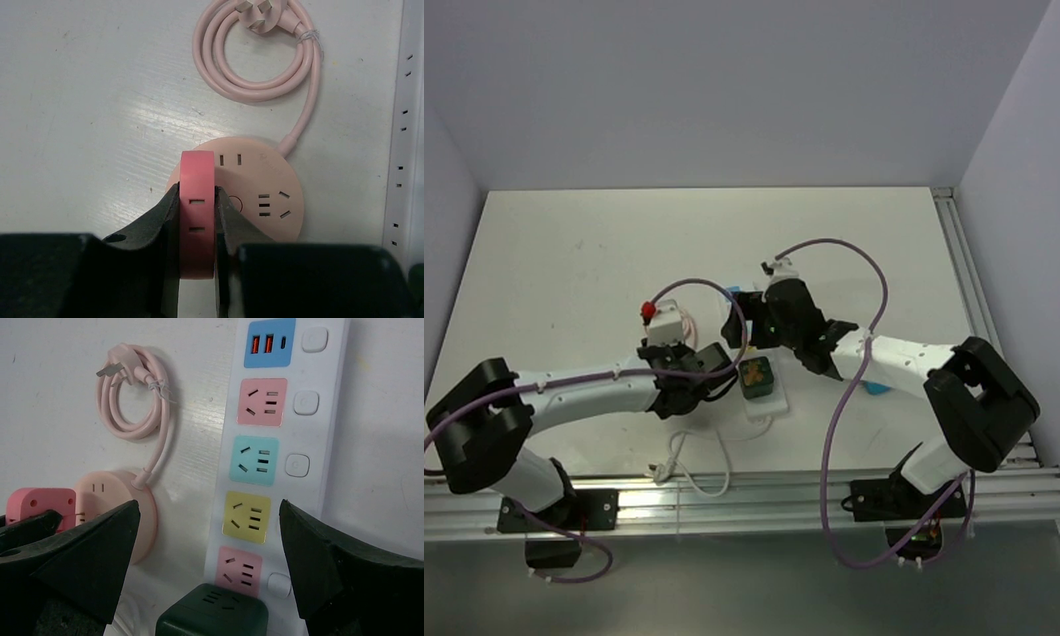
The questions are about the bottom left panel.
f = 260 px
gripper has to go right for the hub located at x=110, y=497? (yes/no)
No.
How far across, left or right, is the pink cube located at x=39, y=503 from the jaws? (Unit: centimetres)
Left by 14.0 centimeters.
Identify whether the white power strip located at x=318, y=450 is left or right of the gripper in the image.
Right.
